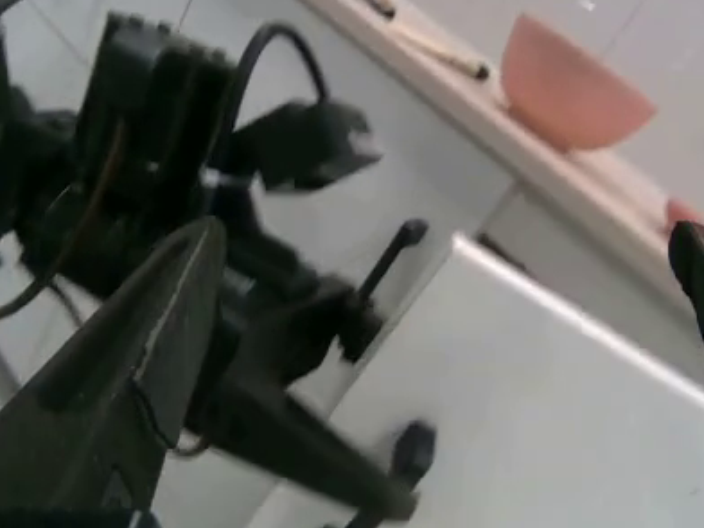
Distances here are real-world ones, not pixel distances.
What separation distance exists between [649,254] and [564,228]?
5.9 centimetres

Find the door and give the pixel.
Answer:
(555,417)

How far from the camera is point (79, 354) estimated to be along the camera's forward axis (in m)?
0.09

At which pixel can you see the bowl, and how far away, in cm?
(575, 85), 44.2 cm

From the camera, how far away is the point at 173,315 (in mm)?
99

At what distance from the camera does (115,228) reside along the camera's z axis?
257mm

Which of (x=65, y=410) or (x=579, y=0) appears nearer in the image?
(x=65, y=410)

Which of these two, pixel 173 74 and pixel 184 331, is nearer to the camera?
pixel 184 331

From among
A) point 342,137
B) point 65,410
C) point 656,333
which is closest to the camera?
point 65,410

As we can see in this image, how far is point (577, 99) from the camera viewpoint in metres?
0.45

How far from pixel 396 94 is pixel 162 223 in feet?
0.89

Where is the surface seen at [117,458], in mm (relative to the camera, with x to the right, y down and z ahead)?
(-31, 26, 81)

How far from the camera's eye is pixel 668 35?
843 millimetres

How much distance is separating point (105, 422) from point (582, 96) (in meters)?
0.45

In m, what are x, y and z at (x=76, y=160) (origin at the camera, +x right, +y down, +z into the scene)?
(-0.116, -0.044, 0.259)

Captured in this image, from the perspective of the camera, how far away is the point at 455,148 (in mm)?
443

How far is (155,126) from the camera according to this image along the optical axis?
0.781 ft

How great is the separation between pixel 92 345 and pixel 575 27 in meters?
1.00

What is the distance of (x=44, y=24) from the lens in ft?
2.52
